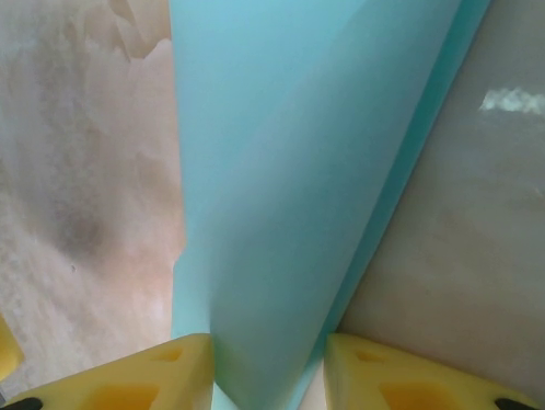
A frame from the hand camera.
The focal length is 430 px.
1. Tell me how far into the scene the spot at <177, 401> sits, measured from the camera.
Its depth is about 64 mm.
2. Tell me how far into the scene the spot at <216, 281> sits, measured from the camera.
Its depth is about 108 mm.
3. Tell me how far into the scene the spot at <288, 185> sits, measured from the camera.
Its depth is about 87 mm.
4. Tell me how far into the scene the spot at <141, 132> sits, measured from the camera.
Its depth is about 132 mm.
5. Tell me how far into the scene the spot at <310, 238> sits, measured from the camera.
Its depth is about 87 mm.
